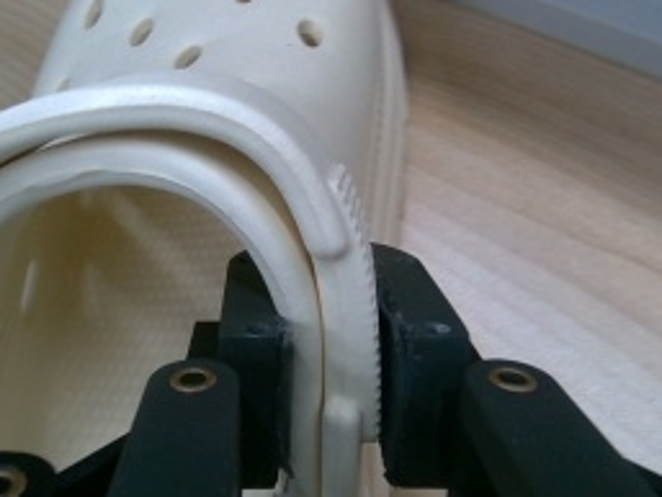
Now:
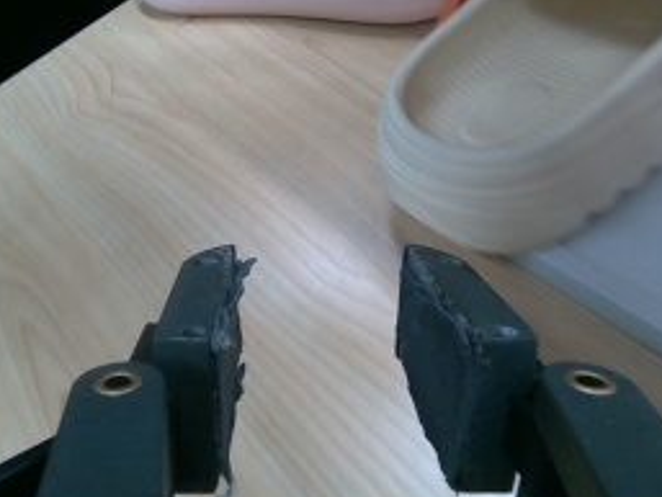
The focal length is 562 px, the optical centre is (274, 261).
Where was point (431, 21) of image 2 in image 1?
out of view
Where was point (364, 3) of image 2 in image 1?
out of view
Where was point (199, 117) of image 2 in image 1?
out of view
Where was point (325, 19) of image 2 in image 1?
out of view
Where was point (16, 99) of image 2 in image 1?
out of view
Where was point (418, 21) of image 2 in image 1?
out of view
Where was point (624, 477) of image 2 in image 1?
on the gripper
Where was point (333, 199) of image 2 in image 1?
out of view
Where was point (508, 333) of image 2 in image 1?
on the gripper
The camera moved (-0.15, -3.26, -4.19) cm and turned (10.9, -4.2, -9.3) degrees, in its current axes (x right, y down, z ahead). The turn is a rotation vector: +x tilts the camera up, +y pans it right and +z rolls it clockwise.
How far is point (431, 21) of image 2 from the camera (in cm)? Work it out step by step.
In image 1: out of view, so can't triangulate
Depth by eye ≈ 32.1 cm
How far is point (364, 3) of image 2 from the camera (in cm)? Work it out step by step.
In image 1: out of view, so can't triangulate
Depth by eye ≈ 31.7 cm
